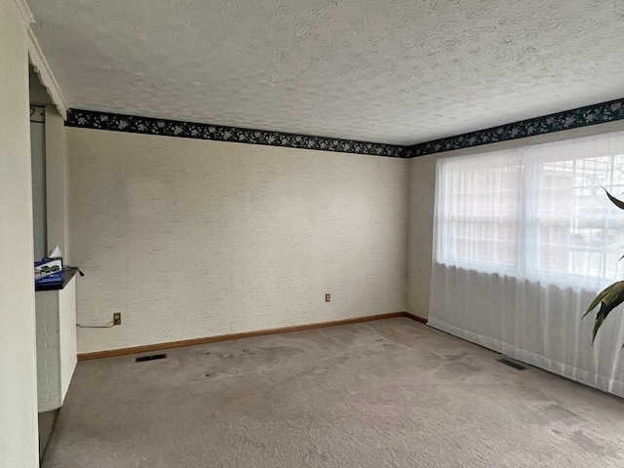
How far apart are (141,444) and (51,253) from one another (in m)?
1.88

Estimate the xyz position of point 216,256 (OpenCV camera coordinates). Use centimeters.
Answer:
(-100, 24, 392)

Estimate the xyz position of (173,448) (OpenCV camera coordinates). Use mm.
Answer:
(-807, 1243, 2172)

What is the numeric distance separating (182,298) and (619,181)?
12.8 ft

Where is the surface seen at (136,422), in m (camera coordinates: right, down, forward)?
(-1.14, 1.22, 2.42)

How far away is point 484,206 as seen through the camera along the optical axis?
154 inches

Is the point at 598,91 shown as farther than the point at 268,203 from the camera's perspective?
No

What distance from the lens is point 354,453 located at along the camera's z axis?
2.13 m

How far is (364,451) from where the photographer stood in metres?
2.14

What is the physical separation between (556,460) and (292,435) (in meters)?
1.50

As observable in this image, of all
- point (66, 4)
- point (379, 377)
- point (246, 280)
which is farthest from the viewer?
point (246, 280)

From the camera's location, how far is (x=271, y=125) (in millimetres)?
3846

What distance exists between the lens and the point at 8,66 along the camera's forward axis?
55.8 inches

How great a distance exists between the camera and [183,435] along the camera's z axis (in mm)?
2291

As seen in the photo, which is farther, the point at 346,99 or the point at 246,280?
the point at 246,280

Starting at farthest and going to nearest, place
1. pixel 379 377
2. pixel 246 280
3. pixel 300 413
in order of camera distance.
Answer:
pixel 246 280, pixel 379 377, pixel 300 413

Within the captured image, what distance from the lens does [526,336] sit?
11.6 feet

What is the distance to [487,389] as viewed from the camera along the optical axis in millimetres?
2943

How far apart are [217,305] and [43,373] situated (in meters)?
1.71

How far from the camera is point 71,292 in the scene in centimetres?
305

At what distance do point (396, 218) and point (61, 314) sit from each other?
379 centimetres

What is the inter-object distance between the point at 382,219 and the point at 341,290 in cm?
106

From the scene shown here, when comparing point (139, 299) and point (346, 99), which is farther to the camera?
point (139, 299)
